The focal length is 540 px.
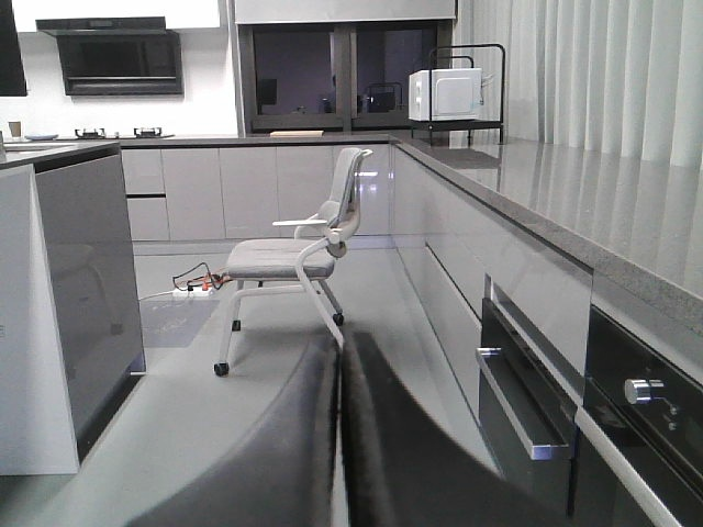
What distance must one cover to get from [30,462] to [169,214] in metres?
2.536

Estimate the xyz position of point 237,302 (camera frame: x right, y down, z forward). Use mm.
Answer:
(-411, 260, 2203)

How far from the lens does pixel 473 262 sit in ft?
5.117

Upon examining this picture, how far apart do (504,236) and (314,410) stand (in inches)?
48.53

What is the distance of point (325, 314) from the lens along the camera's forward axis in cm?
213.0

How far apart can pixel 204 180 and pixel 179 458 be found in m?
2.565

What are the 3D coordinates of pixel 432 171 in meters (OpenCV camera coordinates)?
(0.372, -0.267, 2.175)

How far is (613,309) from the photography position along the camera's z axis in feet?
2.537

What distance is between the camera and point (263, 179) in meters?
3.900

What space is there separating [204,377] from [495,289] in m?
1.250

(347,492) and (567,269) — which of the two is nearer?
(347,492)

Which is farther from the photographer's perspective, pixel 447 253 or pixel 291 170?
pixel 291 170

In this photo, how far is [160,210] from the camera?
155.10 inches

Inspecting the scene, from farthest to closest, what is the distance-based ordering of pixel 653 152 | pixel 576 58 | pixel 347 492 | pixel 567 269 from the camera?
1. pixel 576 58
2. pixel 653 152
3. pixel 567 269
4. pixel 347 492

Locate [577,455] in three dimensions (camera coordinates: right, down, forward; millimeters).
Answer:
(398, 363, 917)

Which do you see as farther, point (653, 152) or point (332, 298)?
point (332, 298)

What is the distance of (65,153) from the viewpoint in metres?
1.599

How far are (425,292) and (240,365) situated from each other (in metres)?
0.930

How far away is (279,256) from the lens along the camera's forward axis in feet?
7.348

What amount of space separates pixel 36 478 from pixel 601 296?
156.8 cm

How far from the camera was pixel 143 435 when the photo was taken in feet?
5.708

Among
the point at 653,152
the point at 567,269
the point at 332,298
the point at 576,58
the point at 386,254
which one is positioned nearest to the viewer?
the point at 567,269

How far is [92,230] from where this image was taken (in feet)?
5.766
